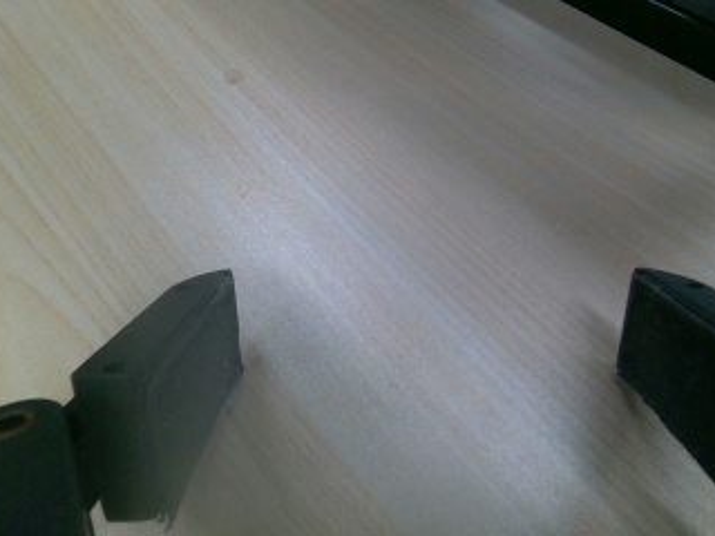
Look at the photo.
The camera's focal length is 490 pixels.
The difference in camera distance, point 485,85 minus point 515,322, is 4 centimeters.
The distance between the lens and point 700,380 is 7 centimeters.
The actual distance between point 700,380 and point 342,474 is close to 6 centimeters.
The camera is separated from point 468,34 by 15 centimeters.
The z-distance from the camera to point 477,32 is 15 centimeters.
